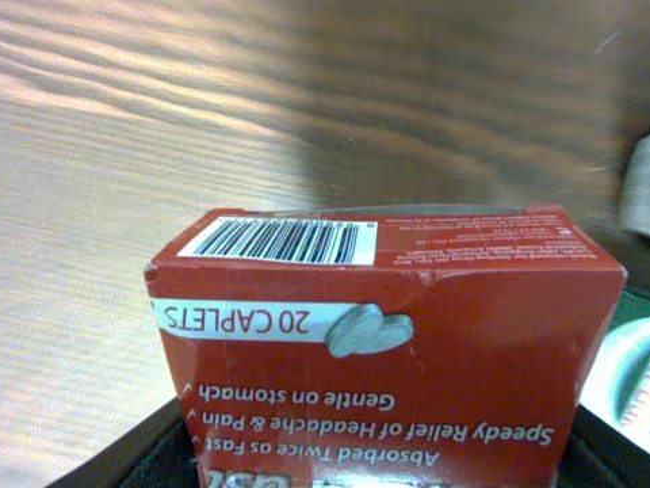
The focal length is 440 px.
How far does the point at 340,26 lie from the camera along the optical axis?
0.17m

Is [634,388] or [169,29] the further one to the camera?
[169,29]

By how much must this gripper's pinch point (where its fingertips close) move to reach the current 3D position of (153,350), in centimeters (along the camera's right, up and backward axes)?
(-8.6, -1.6, -11.5)

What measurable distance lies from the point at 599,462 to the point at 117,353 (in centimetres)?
20.7

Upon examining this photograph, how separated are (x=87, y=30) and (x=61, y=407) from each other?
17.4 centimetres

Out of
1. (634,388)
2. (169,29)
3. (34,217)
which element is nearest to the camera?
(634,388)

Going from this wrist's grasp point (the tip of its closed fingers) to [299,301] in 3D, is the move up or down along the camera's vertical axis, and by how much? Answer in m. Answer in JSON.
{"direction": "up", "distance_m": 0.026}

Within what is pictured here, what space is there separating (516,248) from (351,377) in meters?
0.03

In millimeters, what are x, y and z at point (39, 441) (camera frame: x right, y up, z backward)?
(-143, -99, -231)

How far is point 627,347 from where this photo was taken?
154 millimetres

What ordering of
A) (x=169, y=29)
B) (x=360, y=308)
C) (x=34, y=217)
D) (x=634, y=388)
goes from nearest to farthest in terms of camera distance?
(x=360, y=308), (x=634, y=388), (x=169, y=29), (x=34, y=217)

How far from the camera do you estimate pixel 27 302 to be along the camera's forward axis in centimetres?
21.5

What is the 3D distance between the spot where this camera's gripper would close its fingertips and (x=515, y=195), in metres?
0.12

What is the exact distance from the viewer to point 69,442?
0.23m

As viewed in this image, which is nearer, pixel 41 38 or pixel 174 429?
pixel 174 429

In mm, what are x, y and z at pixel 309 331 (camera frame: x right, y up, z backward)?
(-2, -12, -63)

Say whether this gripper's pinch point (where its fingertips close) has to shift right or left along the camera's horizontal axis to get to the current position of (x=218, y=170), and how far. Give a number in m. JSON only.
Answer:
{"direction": "left", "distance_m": 0.051}

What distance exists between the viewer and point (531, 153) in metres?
0.17

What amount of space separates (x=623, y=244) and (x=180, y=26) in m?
0.20

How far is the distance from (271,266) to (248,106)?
0.14 meters

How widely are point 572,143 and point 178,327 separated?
163mm

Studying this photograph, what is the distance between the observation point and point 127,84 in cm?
18.6

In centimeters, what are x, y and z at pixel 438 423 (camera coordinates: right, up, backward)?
(1.8, -2.8, -6.8)

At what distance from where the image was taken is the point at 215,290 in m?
0.06

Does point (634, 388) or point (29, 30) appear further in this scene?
point (29, 30)

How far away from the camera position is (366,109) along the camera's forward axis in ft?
0.57

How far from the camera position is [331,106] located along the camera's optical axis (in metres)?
0.18
